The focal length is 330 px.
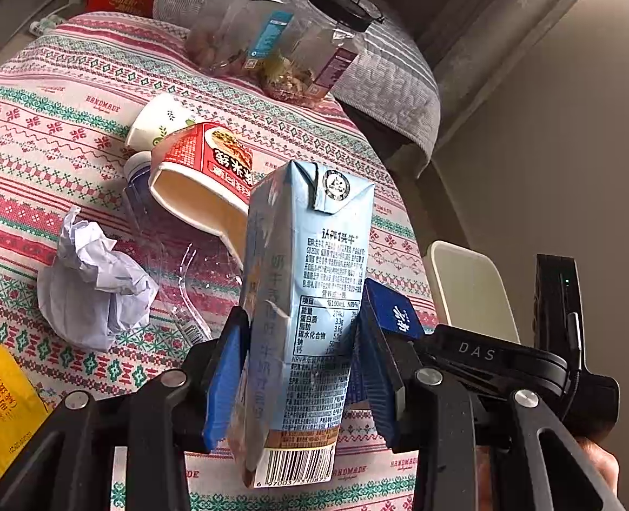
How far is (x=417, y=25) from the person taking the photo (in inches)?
30.59

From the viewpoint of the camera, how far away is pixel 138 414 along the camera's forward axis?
62 mm

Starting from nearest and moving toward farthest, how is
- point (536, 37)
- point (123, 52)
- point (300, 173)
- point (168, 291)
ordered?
point (300, 173) < point (168, 291) < point (123, 52) < point (536, 37)

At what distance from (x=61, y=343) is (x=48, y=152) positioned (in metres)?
0.174

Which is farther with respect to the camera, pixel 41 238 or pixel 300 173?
pixel 41 238

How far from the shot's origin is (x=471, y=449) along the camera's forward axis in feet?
0.177

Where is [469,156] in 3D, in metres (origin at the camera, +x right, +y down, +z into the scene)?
(0.495, -0.308, 0.945)

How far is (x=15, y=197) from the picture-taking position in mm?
190

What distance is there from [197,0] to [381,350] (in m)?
0.549

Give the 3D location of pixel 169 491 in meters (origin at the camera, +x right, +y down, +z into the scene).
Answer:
(-0.025, 0.043, 0.044)

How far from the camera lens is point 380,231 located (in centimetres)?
41.5

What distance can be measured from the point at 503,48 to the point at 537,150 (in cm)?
29.9

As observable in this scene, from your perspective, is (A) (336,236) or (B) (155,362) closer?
(A) (336,236)

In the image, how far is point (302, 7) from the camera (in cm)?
34.0

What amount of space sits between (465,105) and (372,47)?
16.01 inches

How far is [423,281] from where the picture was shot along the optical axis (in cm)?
41.7

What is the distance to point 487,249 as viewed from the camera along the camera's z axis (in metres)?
0.878

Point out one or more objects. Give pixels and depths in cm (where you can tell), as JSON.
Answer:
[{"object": "crumpled paper ball", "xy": [92, 287]}, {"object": "pale blue milk carton", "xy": [303, 309], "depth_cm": 10.4}, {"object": "round table", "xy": [38, 103], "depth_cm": 22.6}, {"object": "tipped red noodle cup", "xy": [205, 179], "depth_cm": 17.7}]
